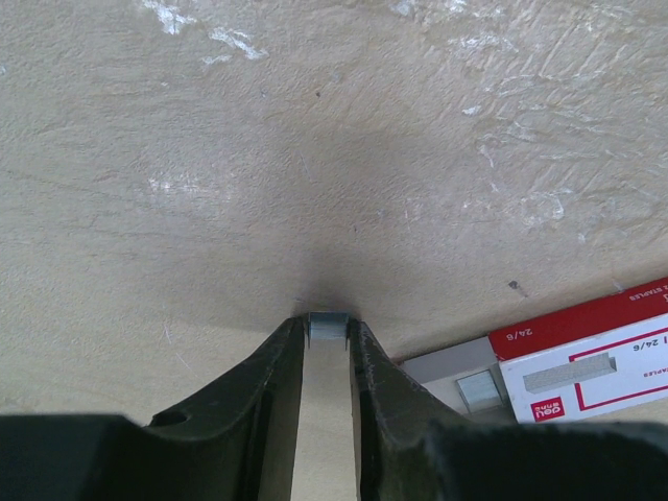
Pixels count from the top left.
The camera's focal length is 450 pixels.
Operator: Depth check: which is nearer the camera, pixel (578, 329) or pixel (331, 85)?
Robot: The nearer one is pixel (331, 85).
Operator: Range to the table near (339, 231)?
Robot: Close to 13.2 cm.
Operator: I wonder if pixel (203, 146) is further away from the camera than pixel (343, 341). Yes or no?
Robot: No
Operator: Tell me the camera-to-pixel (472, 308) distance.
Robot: Pixel (472, 308) sits about 14.4 cm away.
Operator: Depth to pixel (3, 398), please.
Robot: The depth is 17.1 cm.
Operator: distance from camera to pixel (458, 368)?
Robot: It's about 14.9 cm away.
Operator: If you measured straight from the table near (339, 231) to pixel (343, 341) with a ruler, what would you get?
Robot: Estimated: 4.2 cm.
